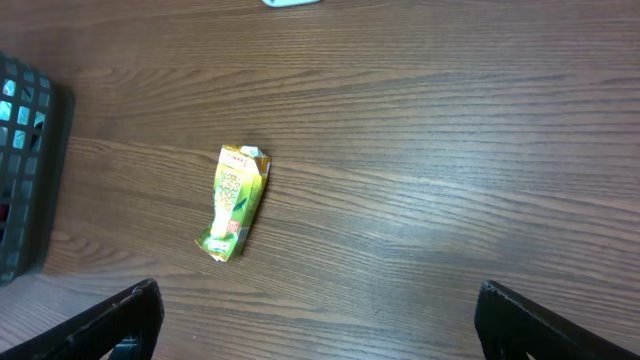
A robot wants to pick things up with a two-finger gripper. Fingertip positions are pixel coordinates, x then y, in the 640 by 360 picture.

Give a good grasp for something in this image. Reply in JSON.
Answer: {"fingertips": [[211, 197], [270, 213]]}

